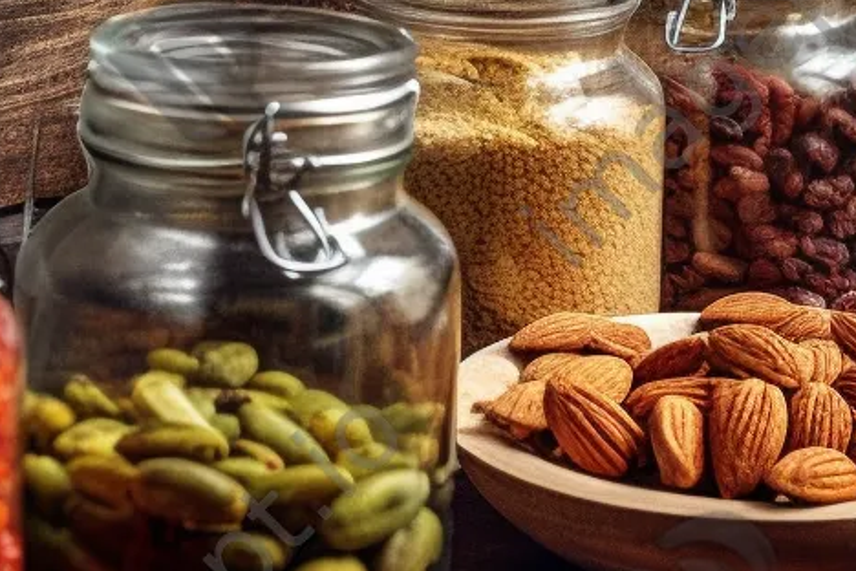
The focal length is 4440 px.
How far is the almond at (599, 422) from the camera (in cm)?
95.9
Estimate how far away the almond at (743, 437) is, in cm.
95.3
